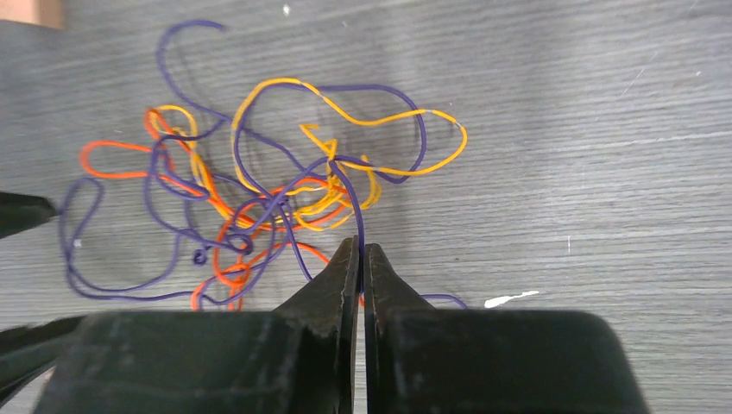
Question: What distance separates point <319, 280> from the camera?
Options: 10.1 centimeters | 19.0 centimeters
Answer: 10.1 centimeters

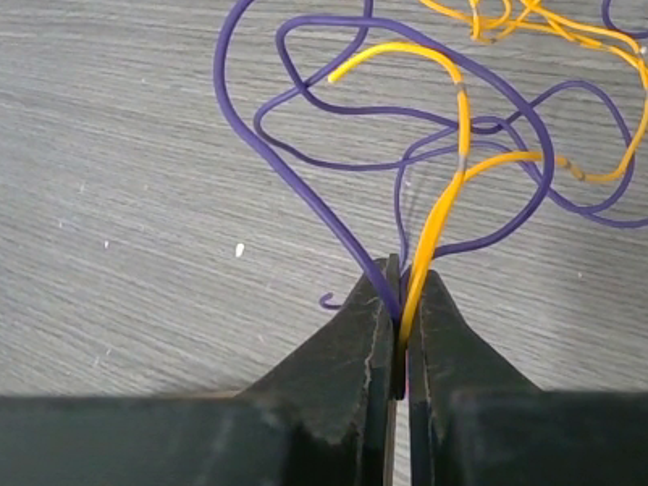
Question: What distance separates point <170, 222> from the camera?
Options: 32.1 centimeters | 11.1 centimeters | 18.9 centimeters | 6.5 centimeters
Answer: 32.1 centimeters

